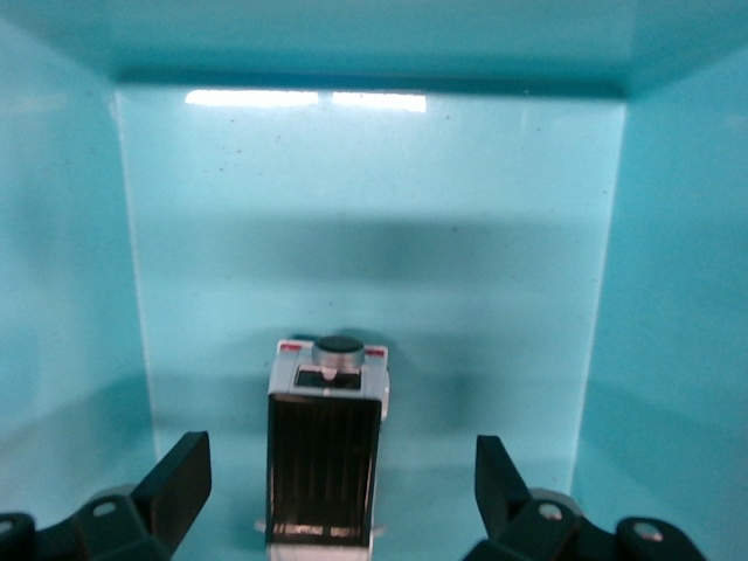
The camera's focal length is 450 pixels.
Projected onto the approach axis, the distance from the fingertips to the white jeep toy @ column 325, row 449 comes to 0.3 inches.
